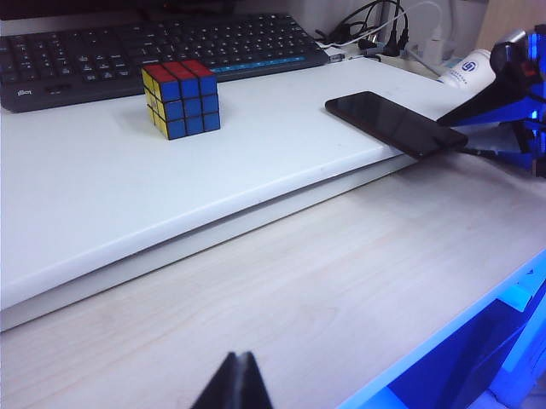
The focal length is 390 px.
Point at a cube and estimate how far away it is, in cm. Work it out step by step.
Position in the image: (181, 89)
Opposite edges: (177, 62), (187, 135)
Size in pixels = √((187 − 177)² + (135 − 62)²) = 74 px
Real size ≈ 7.2 cm
Depth = focal length × real size ÷ size in pixels = 390 × 7.2 ÷ 74 = 37.9 cm
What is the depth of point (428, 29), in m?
0.714
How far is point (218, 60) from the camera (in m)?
0.501
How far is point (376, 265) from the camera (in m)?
0.313
